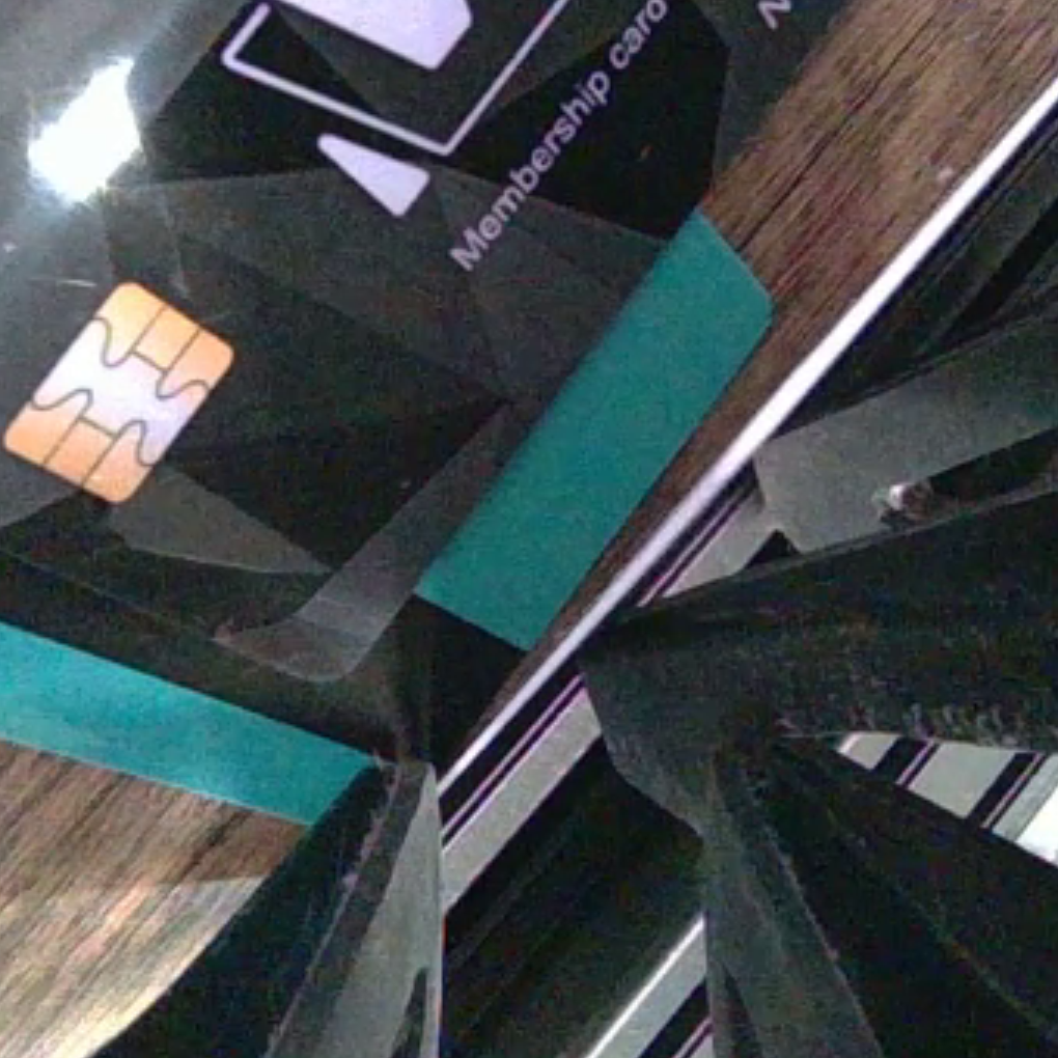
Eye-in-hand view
To drop the black card seen at (185, 98) out of the shot soonest, which way should the camera pan, right or left?
right
Does the black card seen at (185, 98) sit sideways between the teal card seen at (586, 452) and the image's right edge?
no
If someone said the teal card seen at (586, 452) is nearer the camera than the black card seen at (185, 98), would they be wrong or right?
wrong
If someone said the teal card seen at (586, 452) is nearer the camera than the black card seen at (185, 98), would they be wrong or right?
wrong
